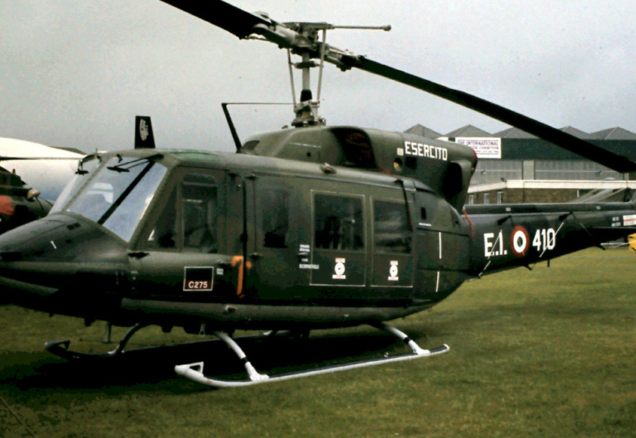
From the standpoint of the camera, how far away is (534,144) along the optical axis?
69253 millimetres

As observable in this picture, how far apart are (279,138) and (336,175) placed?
3.05 feet

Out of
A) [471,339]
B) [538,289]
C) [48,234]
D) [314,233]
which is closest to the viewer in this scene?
[48,234]

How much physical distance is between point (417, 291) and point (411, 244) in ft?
2.05

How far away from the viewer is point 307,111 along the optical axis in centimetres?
850

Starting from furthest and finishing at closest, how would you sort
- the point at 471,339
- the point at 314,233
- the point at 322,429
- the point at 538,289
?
the point at 538,289 → the point at 471,339 → the point at 314,233 → the point at 322,429

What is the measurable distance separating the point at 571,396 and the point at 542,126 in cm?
393

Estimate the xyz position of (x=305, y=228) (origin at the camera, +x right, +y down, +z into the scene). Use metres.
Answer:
(-0.14, 0.11, 7.50)

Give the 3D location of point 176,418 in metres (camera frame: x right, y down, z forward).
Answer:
(-1.18, 1.66, 5.60)

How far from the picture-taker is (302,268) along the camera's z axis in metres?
7.42

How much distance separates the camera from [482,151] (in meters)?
69.4

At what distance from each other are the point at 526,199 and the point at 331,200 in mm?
54850

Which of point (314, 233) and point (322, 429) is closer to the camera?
point (322, 429)

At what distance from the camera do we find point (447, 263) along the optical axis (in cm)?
916

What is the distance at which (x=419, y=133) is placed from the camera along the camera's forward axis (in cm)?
7513

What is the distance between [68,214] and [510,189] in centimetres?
5664

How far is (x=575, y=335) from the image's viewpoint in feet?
31.1

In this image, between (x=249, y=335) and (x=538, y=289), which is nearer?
(x=249, y=335)

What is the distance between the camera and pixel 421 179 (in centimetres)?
913

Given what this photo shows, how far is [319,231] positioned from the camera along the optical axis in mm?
7622

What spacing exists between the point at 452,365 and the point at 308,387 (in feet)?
6.24

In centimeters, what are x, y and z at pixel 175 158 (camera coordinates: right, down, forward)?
(-142, -60, 671)
